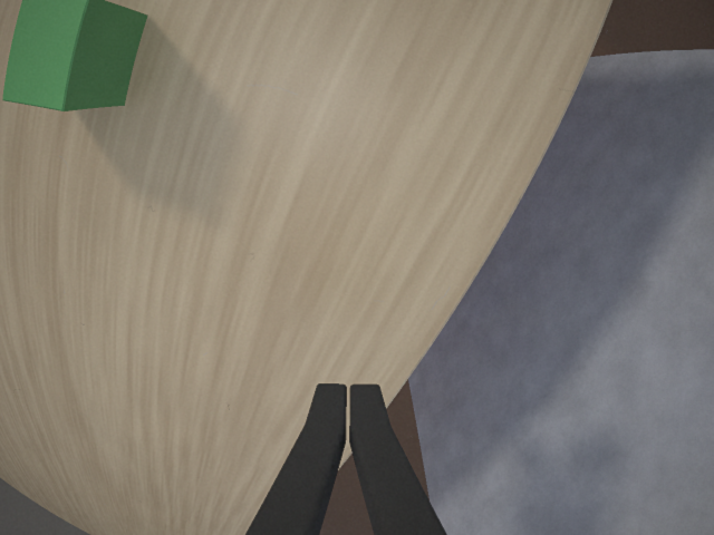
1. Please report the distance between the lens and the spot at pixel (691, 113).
about 318mm
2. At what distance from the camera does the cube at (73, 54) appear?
about 58mm
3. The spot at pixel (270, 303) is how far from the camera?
about 124mm
